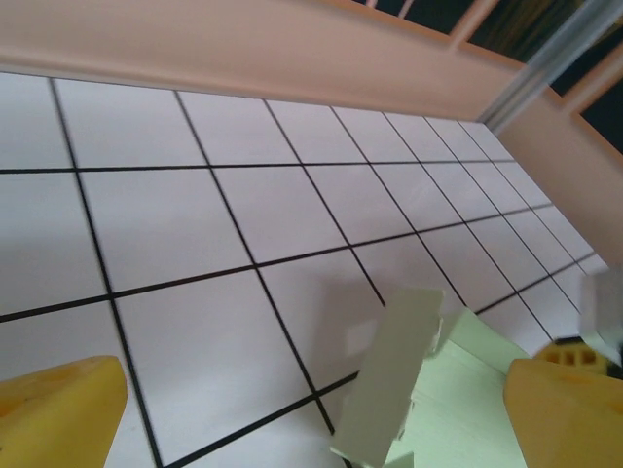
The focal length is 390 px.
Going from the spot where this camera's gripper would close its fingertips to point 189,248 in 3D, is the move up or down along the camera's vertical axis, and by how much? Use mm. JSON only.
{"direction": "up", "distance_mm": 26}

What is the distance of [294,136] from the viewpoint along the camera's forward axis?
41.1 cm

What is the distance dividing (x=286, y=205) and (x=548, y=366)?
0.28 metres

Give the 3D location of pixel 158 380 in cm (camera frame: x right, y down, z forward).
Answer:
(-8.4, 8.0, 21.2)

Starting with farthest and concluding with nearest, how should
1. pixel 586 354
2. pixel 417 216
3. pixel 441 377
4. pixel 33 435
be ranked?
pixel 417 216 > pixel 586 354 > pixel 441 377 > pixel 33 435

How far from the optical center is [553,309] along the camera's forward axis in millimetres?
452

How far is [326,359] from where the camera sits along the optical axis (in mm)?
270

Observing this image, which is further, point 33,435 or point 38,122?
point 38,122

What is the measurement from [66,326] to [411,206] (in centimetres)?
34.9

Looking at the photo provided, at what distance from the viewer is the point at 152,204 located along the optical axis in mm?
278

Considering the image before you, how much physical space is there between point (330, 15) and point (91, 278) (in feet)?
1.18

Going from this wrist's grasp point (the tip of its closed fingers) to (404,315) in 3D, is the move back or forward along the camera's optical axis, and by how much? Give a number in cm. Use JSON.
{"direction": "forward", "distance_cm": 13.4}

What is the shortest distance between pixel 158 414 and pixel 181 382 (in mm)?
20

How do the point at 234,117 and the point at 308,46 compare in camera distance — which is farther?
the point at 308,46

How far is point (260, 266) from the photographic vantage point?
0.29 m

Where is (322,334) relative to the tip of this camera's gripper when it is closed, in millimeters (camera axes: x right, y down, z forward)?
(8, 38, 187)

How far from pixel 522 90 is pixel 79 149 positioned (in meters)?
0.74

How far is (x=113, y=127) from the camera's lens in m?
0.30

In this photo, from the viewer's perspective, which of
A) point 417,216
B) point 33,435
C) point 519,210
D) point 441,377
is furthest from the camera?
point 519,210

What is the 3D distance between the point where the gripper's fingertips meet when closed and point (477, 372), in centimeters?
14.4

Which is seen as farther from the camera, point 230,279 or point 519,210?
point 519,210

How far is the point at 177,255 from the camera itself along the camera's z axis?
263mm

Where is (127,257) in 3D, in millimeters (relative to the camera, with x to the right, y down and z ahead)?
(-117, 14, 245)

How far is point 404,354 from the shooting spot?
0.21m

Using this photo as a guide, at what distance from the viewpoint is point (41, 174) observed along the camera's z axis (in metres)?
0.25

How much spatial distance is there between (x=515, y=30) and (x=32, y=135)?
2.155 feet

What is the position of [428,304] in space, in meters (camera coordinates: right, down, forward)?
(0.068, 0.039, 0.220)
